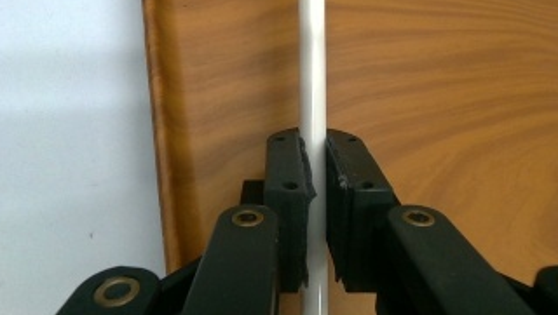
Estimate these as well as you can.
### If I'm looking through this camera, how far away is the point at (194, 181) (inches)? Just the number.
4.0

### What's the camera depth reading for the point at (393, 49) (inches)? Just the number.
5.3

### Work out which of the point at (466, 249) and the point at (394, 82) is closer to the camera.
point at (466, 249)

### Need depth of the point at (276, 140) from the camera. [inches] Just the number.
4.0

